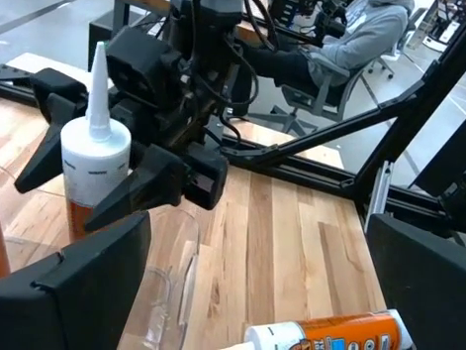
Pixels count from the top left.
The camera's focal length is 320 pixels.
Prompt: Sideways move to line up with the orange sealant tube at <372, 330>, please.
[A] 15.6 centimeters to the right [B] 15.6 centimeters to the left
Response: A

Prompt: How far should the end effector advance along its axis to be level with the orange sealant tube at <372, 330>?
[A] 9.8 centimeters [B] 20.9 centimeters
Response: B

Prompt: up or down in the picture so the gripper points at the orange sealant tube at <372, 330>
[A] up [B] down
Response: B

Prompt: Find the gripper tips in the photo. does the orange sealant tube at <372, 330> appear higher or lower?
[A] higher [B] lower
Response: B

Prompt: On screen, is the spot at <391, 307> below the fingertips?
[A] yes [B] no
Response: A

